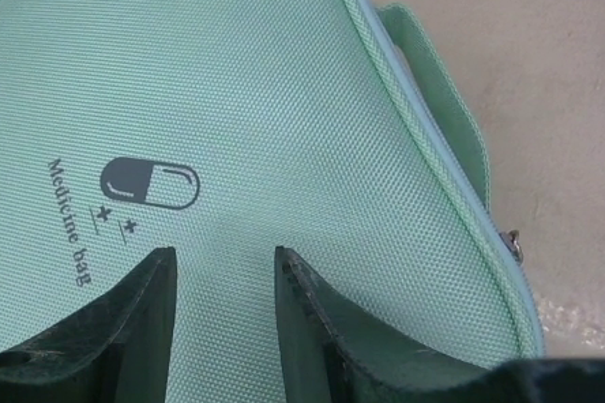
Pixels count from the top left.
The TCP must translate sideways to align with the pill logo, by 0.028 meters to the left.
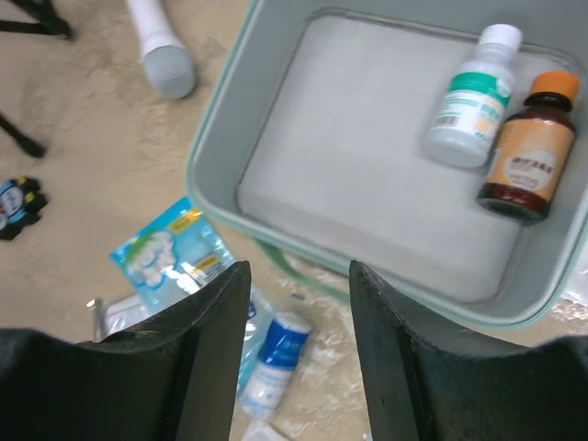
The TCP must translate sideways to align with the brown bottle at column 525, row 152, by 0.149 meters to the right.
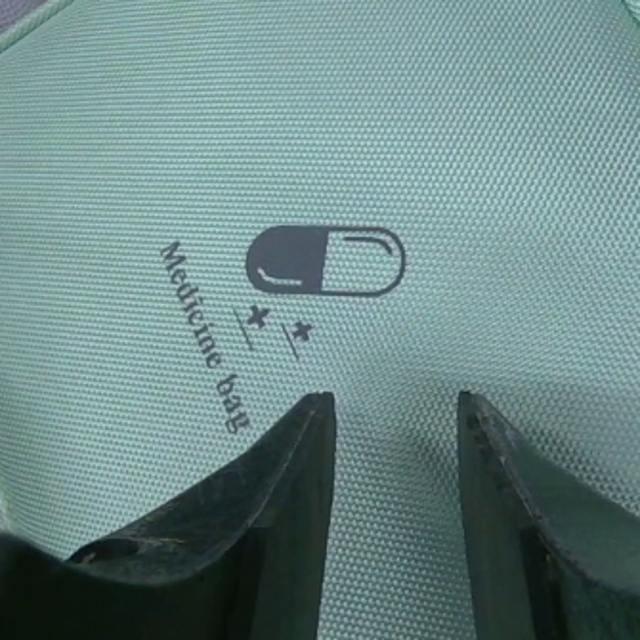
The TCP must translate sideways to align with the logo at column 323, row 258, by 0.017 meters to the left.
